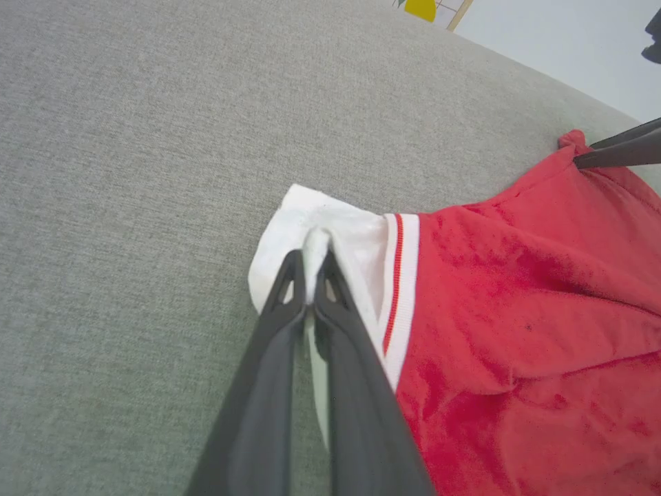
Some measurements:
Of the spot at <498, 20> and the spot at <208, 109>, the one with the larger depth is the spot at <498, 20>.
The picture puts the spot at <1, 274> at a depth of eleven centimetres.
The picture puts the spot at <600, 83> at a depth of one hundred eleven centimetres.
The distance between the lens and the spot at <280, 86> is twenty centimetres.
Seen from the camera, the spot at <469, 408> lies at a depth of fifteen centimetres.
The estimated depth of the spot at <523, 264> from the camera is nineteen centimetres.
